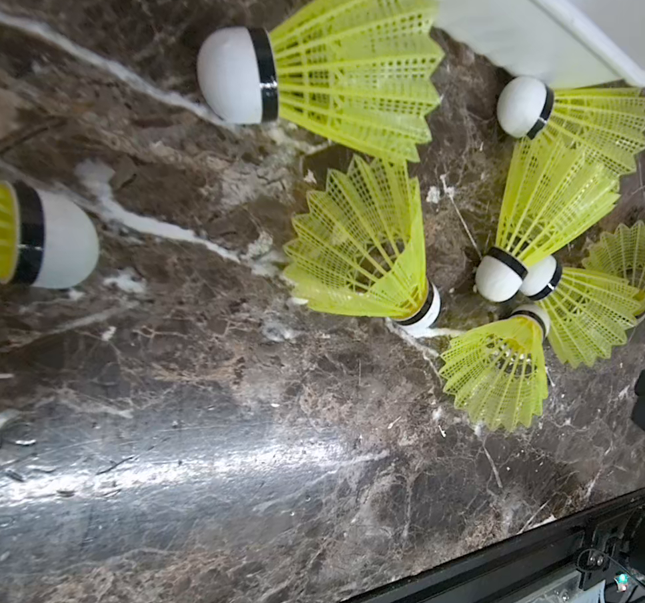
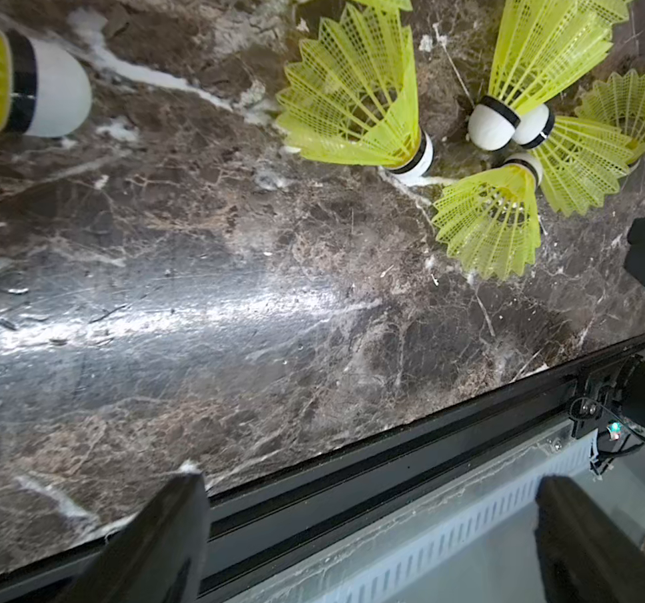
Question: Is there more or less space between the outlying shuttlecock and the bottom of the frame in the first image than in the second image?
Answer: Less.

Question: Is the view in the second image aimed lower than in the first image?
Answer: Yes.

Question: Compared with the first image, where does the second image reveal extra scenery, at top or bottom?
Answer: Bottom.

